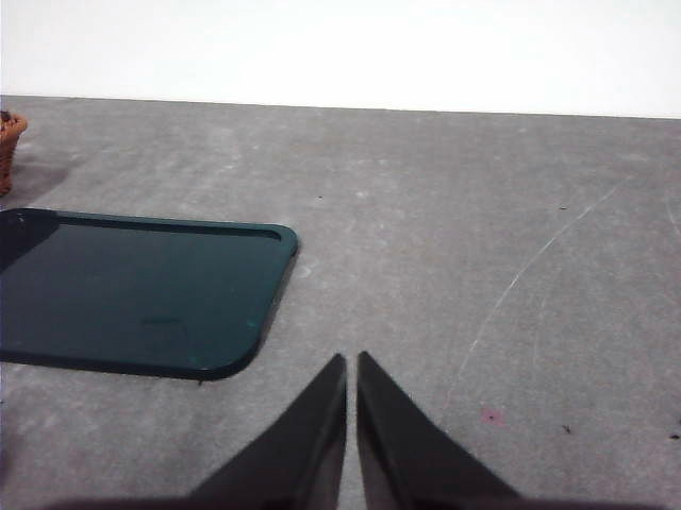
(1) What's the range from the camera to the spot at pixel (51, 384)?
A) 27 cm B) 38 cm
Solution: A) 27 cm
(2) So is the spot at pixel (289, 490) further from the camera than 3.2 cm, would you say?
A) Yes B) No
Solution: A) Yes
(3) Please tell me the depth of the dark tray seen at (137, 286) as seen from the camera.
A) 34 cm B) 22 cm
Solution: A) 34 cm
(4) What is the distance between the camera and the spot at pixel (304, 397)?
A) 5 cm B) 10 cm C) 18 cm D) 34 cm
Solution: B) 10 cm
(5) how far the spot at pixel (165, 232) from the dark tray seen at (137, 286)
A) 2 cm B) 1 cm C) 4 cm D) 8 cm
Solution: D) 8 cm
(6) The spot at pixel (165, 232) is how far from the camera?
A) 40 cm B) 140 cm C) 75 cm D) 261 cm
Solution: A) 40 cm
